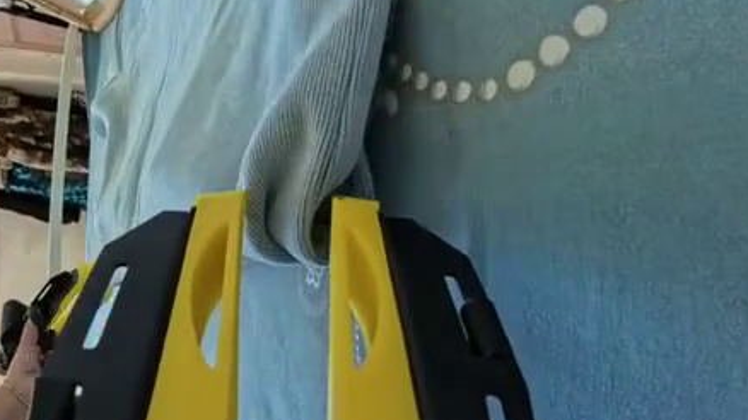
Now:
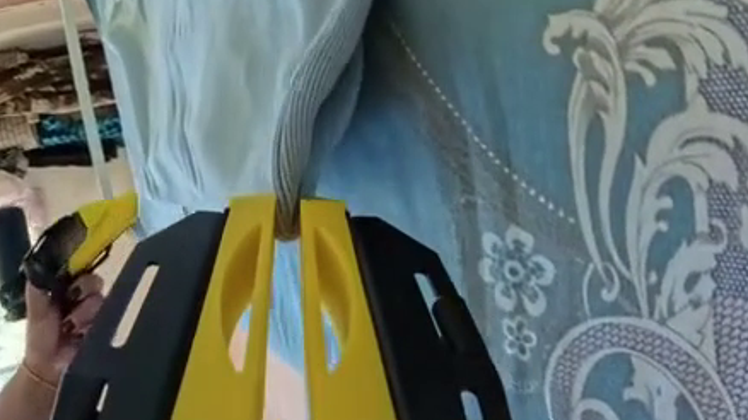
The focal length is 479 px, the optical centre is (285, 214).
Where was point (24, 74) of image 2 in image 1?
[10, 118]
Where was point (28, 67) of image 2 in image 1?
[15, 112]
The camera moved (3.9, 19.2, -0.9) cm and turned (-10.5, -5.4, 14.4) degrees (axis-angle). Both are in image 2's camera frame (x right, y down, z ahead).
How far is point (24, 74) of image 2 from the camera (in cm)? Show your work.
Same point in image 1: (10, 118)
Lens distortion: too large to triangulate
Estimated depth: about 232.9 cm
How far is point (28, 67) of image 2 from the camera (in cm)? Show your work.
Same point in image 1: (15, 112)
Lens distortion: too large to triangulate
Estimated depth: about 233.8 cm
